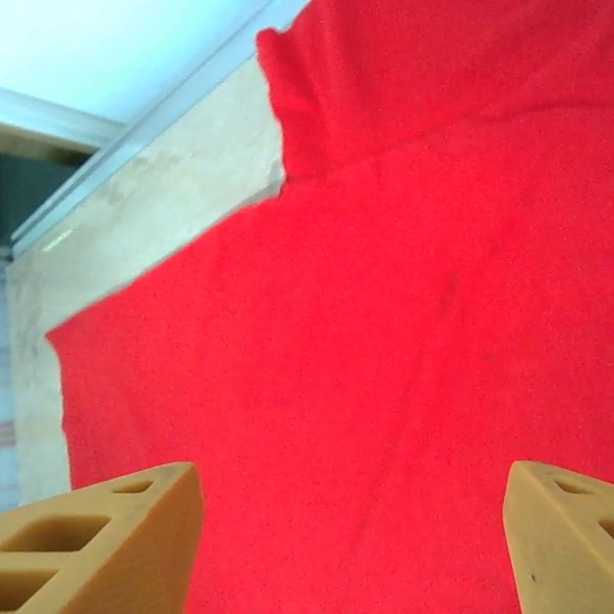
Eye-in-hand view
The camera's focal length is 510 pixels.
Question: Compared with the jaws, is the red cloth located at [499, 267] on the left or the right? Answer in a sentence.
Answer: That's right.

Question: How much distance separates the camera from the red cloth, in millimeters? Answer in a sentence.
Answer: I'd estimate 237 mm.

